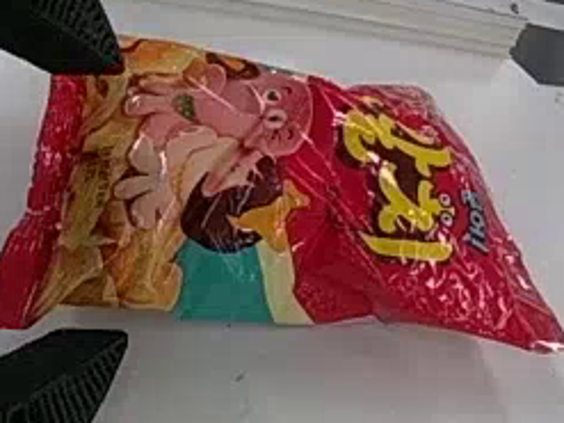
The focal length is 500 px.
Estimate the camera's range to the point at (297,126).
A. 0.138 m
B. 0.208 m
B.
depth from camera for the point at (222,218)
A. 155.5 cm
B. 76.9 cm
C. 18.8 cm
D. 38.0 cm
C.
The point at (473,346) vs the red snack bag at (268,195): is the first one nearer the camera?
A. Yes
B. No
B.
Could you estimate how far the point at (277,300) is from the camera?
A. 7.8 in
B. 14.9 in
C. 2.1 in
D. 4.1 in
A.
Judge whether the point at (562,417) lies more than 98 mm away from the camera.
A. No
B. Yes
B.
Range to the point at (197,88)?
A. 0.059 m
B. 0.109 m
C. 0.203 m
C.
